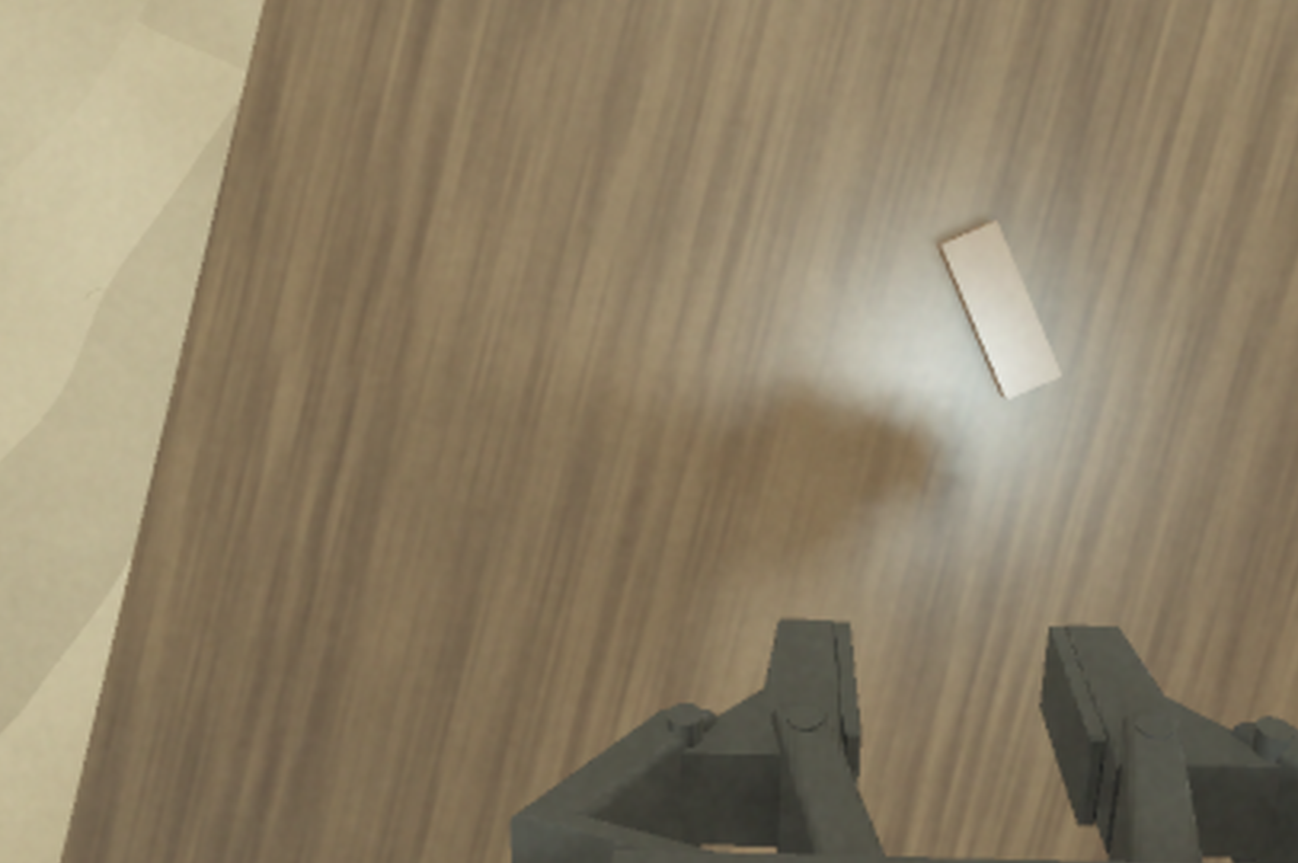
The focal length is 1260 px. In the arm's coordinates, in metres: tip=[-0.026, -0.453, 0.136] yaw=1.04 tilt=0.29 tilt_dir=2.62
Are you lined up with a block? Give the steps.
Block: at (999, 311)
Where the gripper would land: (860, 466)
Gap right in the picture ≈ 0.036 m
Gap up in the picture ≈ 0.045 m
Picture right, in the arm's axes = (cos(yaw), sin(yaw)) = (cos(1.04), sin(1.04)) = (0.506, 0.862)
Picture up, in the arm's axes = (-sin(yaw), cos(yaw)) = (-0.862, 0.506)
Move = gap right * picture right + gap up * picture up = 0.036 * (0.506, 0.862) + 0.045 * (-0.862, 0.506) = (-0.021, 0.054) m
New position = tip + move = (-0.026, -0.453) + (-0.021, 0.054) = (-0.047, -0.399) m
Length of the move = sqrt((-0.021)^2 + 0.054^2) = 0.058 m
Lined up (within 0.02 m)? 0.058 >= 0.02, so no
